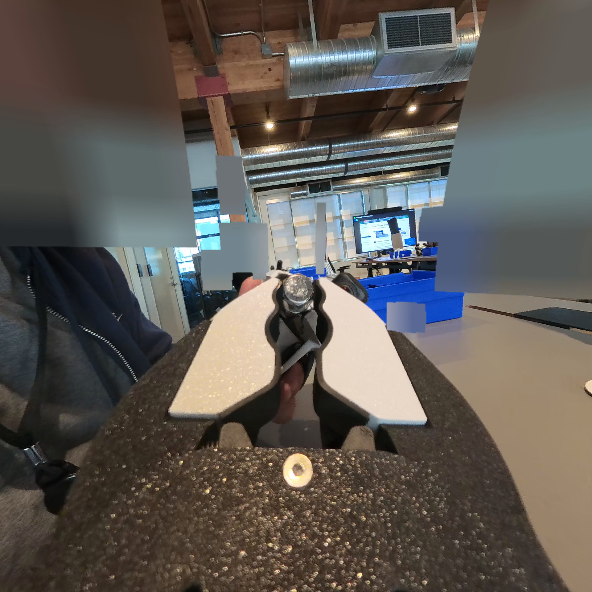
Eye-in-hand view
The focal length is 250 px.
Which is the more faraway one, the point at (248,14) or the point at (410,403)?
The point at (248,14), it's more distant.
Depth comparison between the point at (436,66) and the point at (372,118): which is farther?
Probably the point at (372,118).
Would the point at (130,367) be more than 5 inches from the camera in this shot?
yes
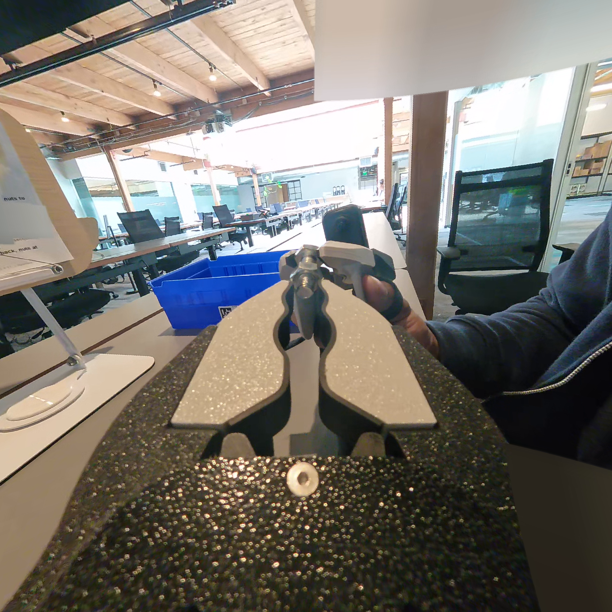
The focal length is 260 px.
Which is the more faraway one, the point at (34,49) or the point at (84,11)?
The point at (34,49), it's more distant.
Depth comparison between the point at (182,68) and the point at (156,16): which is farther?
Probably the point at (182,68).
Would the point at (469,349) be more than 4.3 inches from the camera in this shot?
yes
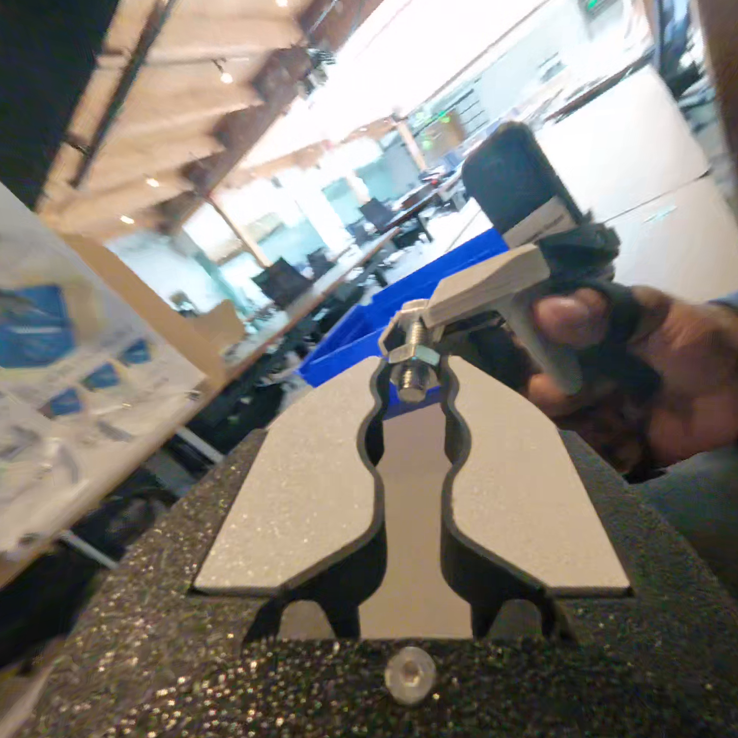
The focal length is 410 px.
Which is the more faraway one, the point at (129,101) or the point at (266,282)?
The point at (129,101), it's more distant.
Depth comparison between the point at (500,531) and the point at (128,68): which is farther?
Probably the point at (128,68).
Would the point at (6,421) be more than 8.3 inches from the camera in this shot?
yes
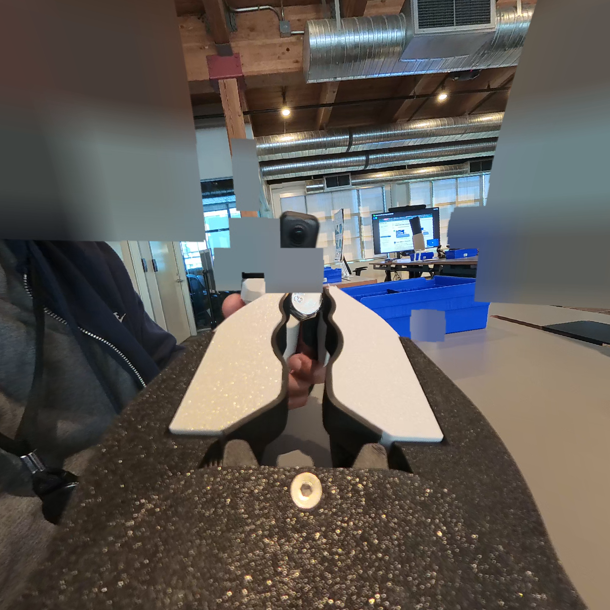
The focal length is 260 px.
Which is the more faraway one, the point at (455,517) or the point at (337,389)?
The point at (337,389), it's more distant.
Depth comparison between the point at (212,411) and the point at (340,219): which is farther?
Probably the point at (340,219).
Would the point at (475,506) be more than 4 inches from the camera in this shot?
no
